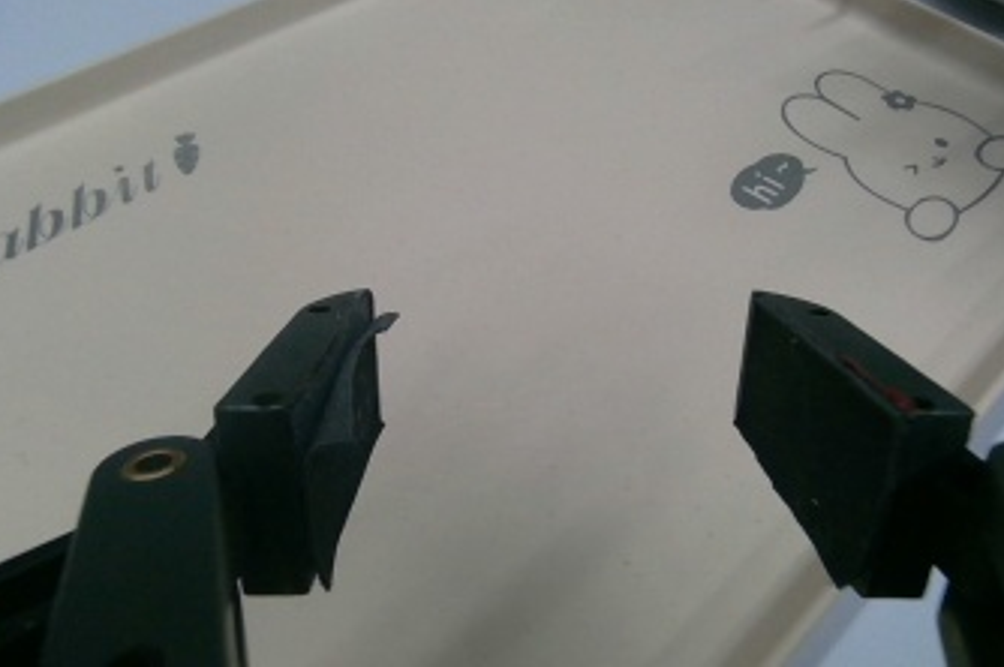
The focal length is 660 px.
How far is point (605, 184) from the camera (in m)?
0.27
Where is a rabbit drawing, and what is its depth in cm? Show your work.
Position in the image: (906, 151)
Edges: (830, 71), (981, 199)
Apparent span = sqrt((981 - 830)**2 + (199 - 71)**2) = 198 px
Actual span ~ 8.7 cm
Depth = focal length * actual span / apparent span = 660 * 8.7 / 198 = 29.0 cm
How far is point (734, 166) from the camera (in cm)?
27.6
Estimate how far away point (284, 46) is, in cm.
30.5
